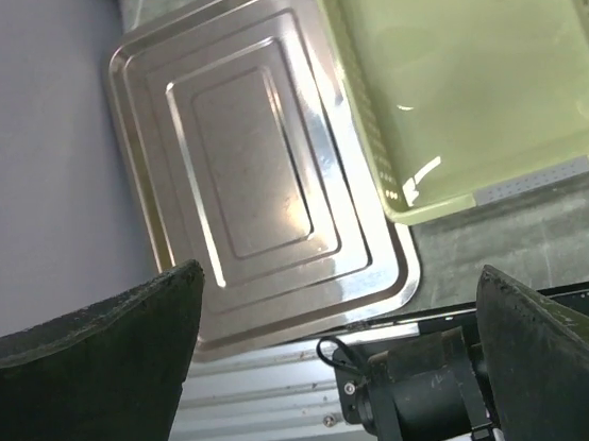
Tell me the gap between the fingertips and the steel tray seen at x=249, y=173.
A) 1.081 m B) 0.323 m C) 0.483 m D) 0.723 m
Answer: B
